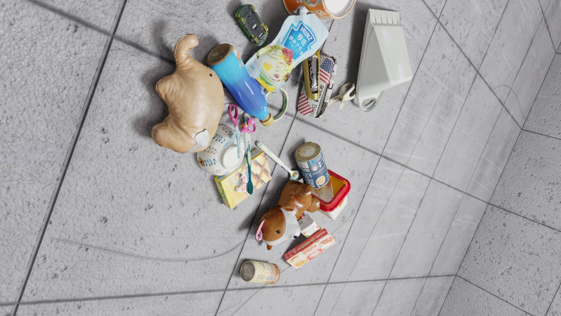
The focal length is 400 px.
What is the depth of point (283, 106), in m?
0.96
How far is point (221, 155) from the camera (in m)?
0.86
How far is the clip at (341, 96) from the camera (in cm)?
112.6
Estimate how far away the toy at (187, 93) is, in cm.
77.1
